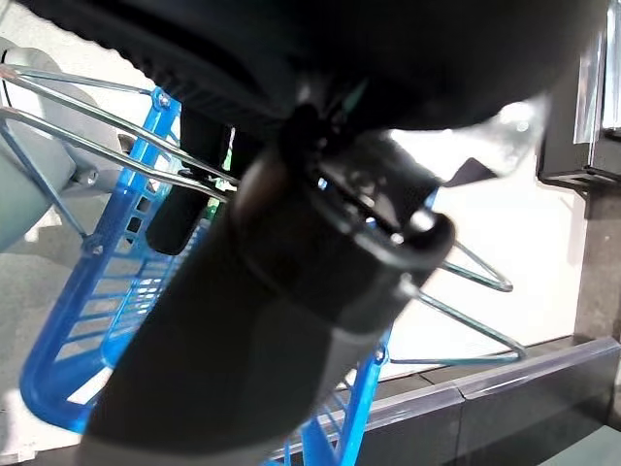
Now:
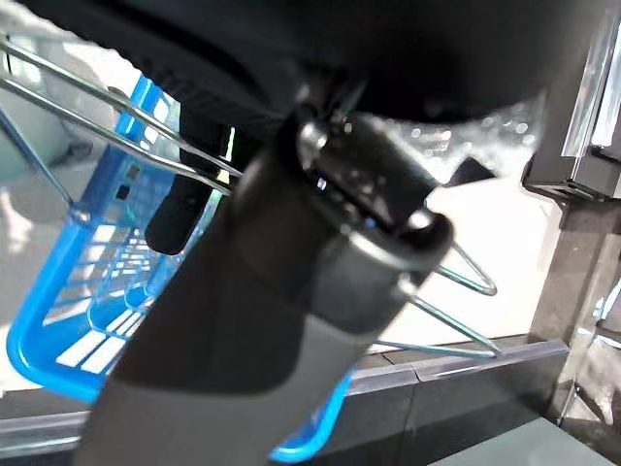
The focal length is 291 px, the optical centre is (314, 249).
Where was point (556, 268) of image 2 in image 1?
[590, 260]
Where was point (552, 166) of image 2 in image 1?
[566, 155]
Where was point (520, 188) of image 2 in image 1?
[536, 182]
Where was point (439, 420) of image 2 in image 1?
[493, 442]
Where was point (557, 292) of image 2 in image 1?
[596, 286]
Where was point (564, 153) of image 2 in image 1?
[576, 141]
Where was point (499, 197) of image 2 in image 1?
[515, 194]
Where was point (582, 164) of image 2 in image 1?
[597, 149]
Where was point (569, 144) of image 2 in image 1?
[579, 130]
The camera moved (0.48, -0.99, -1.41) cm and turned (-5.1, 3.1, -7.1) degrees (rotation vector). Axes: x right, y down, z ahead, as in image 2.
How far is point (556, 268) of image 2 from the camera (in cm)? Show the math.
In image 1: (590, 260)
Lens distortion: small
Corrected for the turn = (590, 260) rotated by (5.1, -3.1, 7.1) degrees = (559, 266)
Parallax in x = 559 - 556 = 3 px, too small to triangulate
Estimated depth ≈ 116.8 cm
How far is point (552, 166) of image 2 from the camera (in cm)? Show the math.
In image 1: (566, 155)
Lens distortion: small
Corrected for the turn = (566, 155) rotated by (5.1, -3.1, 7.1) degrees = (557, 161)
Parallax in x = 557 - 552 = 5 px, too small to triangulate
Estimated depth ≈ 88.4 cm
